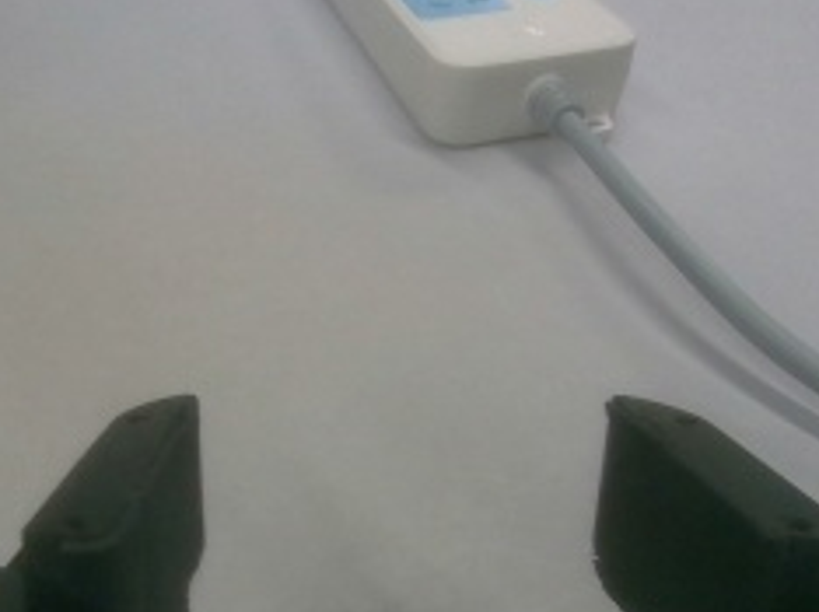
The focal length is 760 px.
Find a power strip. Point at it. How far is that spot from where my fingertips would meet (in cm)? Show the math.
Where the fingertips would meet: at (394, 442), depth ≈ 11.2 cm
Power strip: at (463, 40), depth ≈ 24.1 cm
Ahead = object depth - fingertip depth = 24.1 - 11.2 = 12.9 cm
Right of the fingertips ≈ 3.2 cm
Down from the fingertips ≈ -12.0 cm
Distance = √(ahead² + right² + down²) = √(12.9² + 3.2² + (-12.0)²) = 17.9 cm
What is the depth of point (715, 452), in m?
0.08
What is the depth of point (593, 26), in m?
0.25
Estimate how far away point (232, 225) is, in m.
0.23
